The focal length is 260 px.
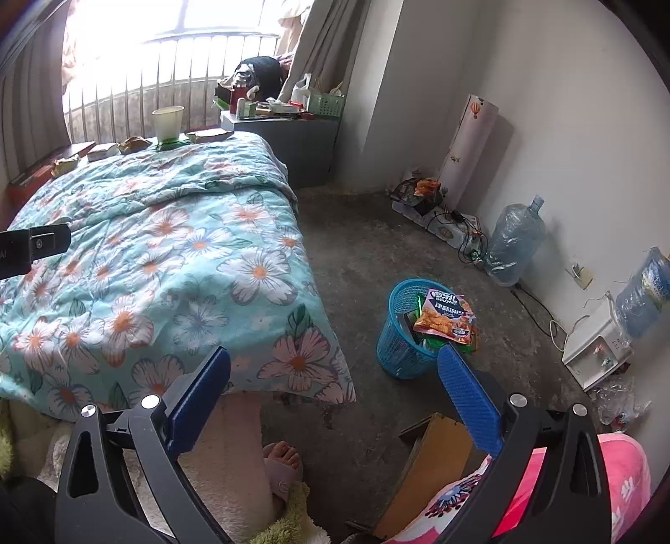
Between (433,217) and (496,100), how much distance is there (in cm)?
87.7

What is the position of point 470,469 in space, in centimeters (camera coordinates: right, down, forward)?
(40.2, 55.7, 50.4)

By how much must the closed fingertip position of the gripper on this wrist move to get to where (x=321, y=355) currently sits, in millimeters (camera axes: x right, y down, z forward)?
(-10, 33, 91)

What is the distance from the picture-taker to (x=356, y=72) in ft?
3.696

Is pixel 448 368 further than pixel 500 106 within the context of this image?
No

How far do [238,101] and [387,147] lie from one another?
86.8cm

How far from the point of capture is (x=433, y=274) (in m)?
1.092

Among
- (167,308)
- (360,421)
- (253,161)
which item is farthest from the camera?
(360,421)

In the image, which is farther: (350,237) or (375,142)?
(375,142)

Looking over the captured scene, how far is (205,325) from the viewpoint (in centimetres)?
18.9

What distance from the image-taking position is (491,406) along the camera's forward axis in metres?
0.064

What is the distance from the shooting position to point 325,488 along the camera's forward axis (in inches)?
18.17

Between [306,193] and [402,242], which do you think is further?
[306,193]

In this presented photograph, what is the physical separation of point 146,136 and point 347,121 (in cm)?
184.7

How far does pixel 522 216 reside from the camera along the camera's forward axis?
969 millimetres

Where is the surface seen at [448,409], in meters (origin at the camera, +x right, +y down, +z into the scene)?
(0.358, 0.408, 0.654)

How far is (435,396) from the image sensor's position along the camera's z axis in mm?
685

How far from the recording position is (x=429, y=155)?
5.074 feet

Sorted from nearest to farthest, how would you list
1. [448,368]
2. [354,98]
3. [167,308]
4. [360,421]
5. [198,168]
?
1. [448,368]
2. [167,308]
3. [198,168]
4. [360,421]
5. [354,98]

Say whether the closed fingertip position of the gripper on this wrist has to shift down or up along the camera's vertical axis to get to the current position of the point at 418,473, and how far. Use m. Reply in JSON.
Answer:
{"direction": "down", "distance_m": 0.345}

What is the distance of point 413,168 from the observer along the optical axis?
156.5cm

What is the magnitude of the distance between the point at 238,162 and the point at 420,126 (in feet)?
4.574

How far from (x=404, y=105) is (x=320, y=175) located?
65.3 centimetres

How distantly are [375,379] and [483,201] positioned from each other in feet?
4.191

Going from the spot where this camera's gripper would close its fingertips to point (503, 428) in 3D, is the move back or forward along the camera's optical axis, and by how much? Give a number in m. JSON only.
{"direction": "back", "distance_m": 0.073}

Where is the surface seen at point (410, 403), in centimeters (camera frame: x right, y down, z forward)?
(22.9, 36.9, 65.9)

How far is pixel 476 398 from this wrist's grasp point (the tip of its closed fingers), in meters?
0.076
